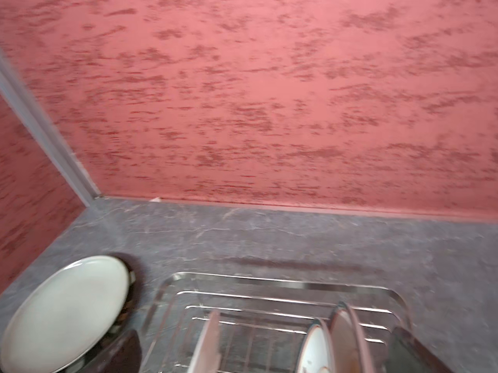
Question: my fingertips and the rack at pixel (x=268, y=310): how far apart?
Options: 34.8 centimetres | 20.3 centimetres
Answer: 34.8 centimetres

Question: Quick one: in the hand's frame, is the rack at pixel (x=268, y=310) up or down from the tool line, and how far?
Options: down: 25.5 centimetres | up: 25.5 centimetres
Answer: down: 25.5 centimetres

